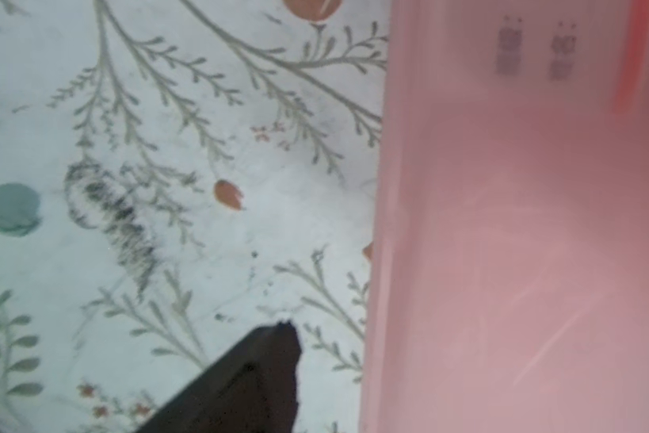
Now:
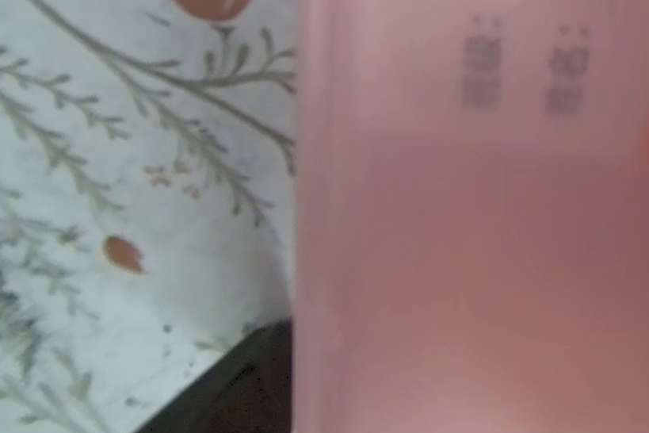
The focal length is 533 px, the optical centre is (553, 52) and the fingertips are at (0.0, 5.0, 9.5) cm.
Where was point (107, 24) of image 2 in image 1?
[237, 22]
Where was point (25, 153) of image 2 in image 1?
[166, 115]
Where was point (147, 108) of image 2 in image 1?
[259, 82]
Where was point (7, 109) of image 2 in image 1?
[157, 83]
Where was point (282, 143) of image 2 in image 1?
[353, 109]
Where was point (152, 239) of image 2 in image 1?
[251, 182]
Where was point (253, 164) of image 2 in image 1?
[331, 125]
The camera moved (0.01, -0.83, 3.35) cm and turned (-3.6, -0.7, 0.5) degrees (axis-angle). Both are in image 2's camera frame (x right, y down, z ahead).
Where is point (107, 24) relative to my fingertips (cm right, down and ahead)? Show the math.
In image 1: (237, 22)
Lens distortion: small
Corrected for the turn = (237, 22) rotated by (3.6, 0.7, -0.5) degrees = (244, -9)
Parallax in x = 244 − 107 = 137 px
Pixels from centre = 244 − 553 = -309 px
Depth = (focal length × move right − pixels from centre × move ahead) / parallax = (533 × 0.01 − (-309) × 3.35) / 137 = (5.33 − (-1035.15)) / 137 = 1040.48 / 137 = 7.6 cm
Right of the camera = (x − centre x) × depth / focal length = (107 − 553) × 7.6 / 533 = -6.4 cm
Down from the camera = (y − centre y) × depth / focal length = (24 − 52) × 7.6 / 533 = -0.4 cm
Offset = (right, down, depth) − fingertips = (-6.4, -0.4, 7.6) − (0.0, 5.0, 9.5) = (-6.4, -5.4, -1.9) cm
If I closed now, would that point be between the fingertips? no
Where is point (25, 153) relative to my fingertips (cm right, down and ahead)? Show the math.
In image 1: (166, 115)
Lens distortion: small
Corrected for the turn = (166, 115) rotated by (3.6, 0.7, -0.5) degrees = (178, 84)
Parallax in x = 178 − 25 = 153 px
Pixels from centre = 178 − 553 = -375 px
Depth = (focal length × move right − pixels from centre × move ahead) / parallax = (533 × 0.01 − (-375) × 3.35) / 153 = (5.33 − (-1256.25)) / 153 = 1261.58 / 153 = 8.2 cm
Right of the camera = (x − centre x) × depth / focal length = (25 − 553) × 8.2 / 533 = -8.1 cm
Down from the camera = (y − centre y) × depth / focal length = (153 − 52) × 8.2 / 533 = 1.6 cm
Offset = (right, down, depth) − fingertips = (-8.1, 1.6, 8.2) − (0.0, 5.0, 9.5) = (-8.1, -3.4, -1.3) cm
If I closed now, would that point be between the fingertips? no
